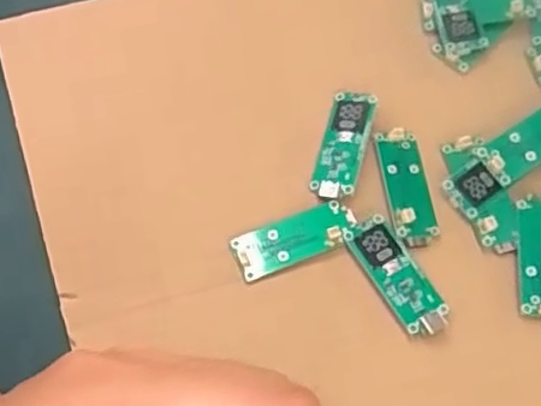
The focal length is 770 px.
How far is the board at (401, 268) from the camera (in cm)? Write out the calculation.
Endpoints: (357, 224), (434, 334)
Physical size ≈ 5.4 cm
Size in the image = sqrt((434 - 357)^2 + (334 - 224)^2) = 134 px
Depth = focal length * physical size / size in the image = 770 * 5.4 / 134 = 31.0 cm
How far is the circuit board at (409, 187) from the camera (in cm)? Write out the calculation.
Endpoints: (391, 130), (420, 246)
Physical size ≈ 5.0 cm
Size in the image = sqrt((420 - 391)^2 + (246 - 130)^2) = 120 px
Depth = focal length * physical size / size in the image = 770 * 5.0 / 120 = 32.1 cm
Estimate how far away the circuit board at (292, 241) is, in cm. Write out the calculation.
Endpoints: (238, 263), (354, 214)
Physical size ≈ 5.1 cm
Size in the image = sqrt((354 - 238)^2 + (263 - 214)^2) = 126 px
Depth = focal length * physical size / size in the image = 770 * 5.1 / 126 = 31.2 cm
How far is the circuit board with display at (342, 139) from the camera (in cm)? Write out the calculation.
Endpoints: (356, 92), (328, 199)
Physical size ≈ 4.7 cm
Size in the image = sqrt((356 - 328)^2 + (199 - 92)^2) = 111 px
Depth = focal length * physical size / size in the image = 770 * 4.7 / 111 = 32.6 cm
